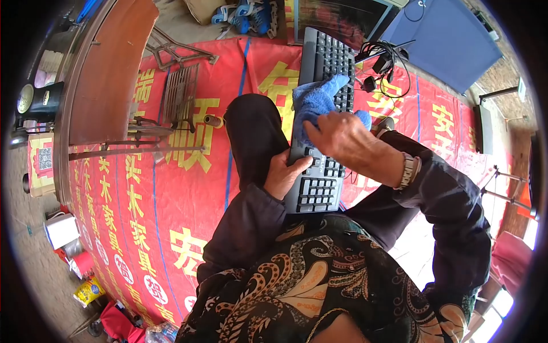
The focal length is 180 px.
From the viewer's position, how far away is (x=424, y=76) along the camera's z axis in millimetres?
702

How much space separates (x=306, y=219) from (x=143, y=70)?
145.0 centimetres

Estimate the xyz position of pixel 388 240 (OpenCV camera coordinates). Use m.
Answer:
(0.304, 0.179, 0.382)

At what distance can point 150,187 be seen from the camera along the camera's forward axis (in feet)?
3.06

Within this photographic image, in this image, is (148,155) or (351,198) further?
(148,155)

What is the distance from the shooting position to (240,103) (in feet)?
1.12

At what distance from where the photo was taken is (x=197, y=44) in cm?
78.8

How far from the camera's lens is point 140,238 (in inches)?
41.19

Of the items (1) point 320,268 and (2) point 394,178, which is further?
(1) point 320,268

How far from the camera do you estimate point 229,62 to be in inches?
31.00

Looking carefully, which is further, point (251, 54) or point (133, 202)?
point (133, 202)

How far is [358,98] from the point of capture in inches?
30.21

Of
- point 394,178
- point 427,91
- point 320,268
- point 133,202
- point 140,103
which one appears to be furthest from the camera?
point 133,202

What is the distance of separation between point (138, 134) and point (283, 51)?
0.79 meters

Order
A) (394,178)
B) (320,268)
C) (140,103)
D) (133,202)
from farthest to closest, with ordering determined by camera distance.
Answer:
(133,202) → (140,103) → (320,268) → (394,178)

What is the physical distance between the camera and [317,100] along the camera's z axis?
307mm

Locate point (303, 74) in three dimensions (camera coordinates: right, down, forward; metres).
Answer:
(0.055, -0.209, 0.321)

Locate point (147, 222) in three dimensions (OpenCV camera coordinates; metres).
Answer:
(-0.961, 0.358, 0.996)

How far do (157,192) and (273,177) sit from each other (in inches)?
38.31

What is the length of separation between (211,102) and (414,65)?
1.29 m

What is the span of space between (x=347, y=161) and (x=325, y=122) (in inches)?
2.62

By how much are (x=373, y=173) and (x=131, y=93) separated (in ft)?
1.90

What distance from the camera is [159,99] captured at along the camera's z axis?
854 millimetres
